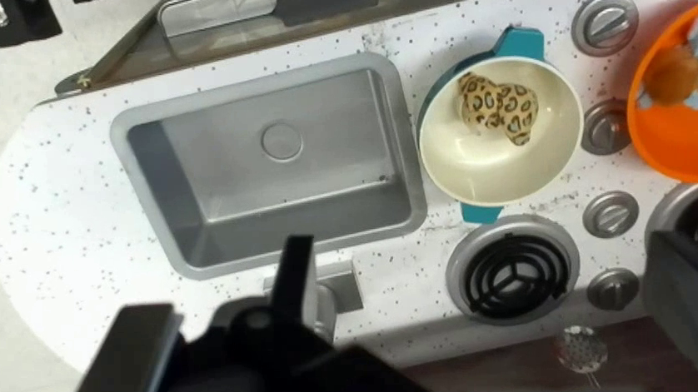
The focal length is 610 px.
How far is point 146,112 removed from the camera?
0.519 metres

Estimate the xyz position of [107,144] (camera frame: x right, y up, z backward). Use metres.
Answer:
(-0.207, 0.045, -0.536)

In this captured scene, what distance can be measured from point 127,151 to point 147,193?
4.4 centimetres

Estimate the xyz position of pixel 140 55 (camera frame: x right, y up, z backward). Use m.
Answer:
(-0.193, 0.131, -0.575)

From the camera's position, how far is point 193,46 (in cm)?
56.2

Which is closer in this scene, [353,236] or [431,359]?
[353,236]

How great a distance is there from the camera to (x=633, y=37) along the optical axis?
47.8cm

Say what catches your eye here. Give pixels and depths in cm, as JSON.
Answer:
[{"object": "toy", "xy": [502, 106], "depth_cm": 44.3}, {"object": "pot", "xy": [489, 178], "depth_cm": 47.1}]

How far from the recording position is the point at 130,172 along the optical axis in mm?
548

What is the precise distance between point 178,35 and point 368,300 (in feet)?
1.066

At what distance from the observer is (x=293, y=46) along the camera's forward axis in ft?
1.619

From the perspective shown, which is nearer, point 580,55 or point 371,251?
point 580,55

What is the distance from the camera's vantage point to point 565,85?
417mm

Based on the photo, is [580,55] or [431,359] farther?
[431,359]

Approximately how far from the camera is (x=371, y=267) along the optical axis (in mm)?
599

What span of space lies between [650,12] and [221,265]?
1.446 feet

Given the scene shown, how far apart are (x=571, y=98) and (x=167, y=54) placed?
349 millimetres

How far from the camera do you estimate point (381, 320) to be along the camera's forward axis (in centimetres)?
63.5
